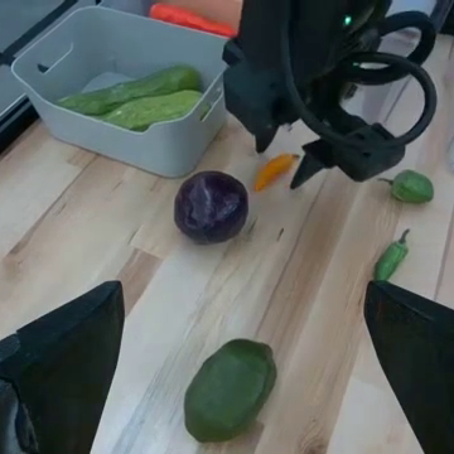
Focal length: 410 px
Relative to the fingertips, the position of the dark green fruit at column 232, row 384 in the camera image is lower.
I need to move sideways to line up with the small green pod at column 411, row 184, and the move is 18 cm right.
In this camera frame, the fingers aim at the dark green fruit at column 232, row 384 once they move down.
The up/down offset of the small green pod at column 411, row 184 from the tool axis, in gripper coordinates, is 3 cm down.
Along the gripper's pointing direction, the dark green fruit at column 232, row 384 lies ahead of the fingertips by 12 cm.
